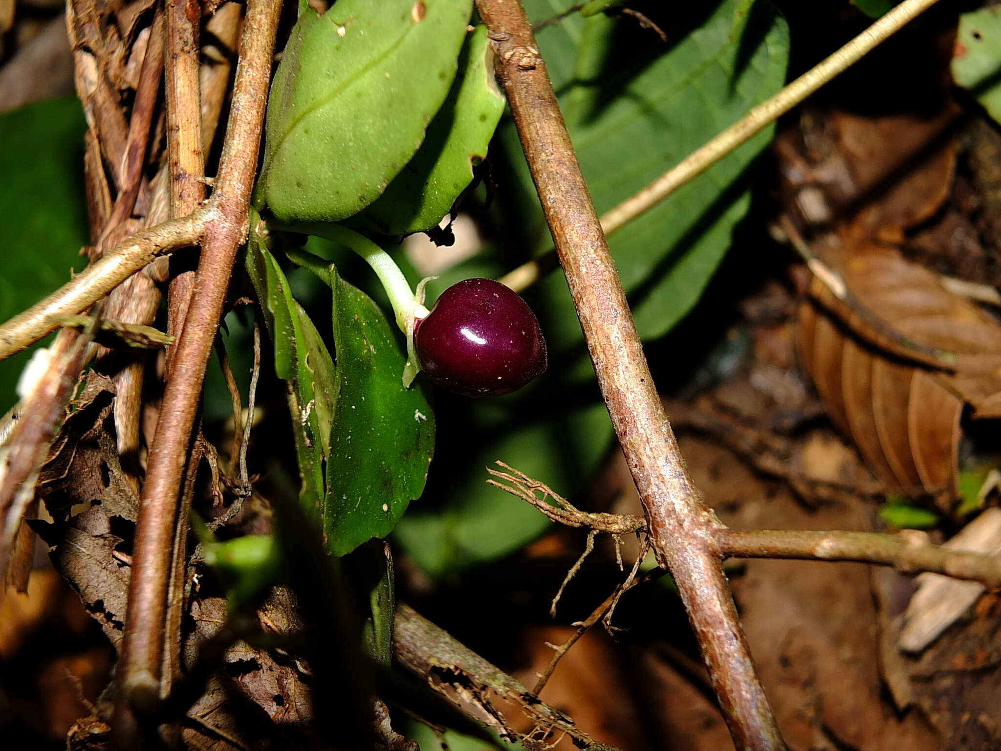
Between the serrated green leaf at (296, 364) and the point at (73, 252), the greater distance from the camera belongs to the point at (73, 252).
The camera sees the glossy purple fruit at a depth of 9.1 cm.
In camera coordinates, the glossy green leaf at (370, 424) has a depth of 9.7 cm.
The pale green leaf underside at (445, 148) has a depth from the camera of 9.4 cm.
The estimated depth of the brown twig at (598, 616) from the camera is 9.4 cm.
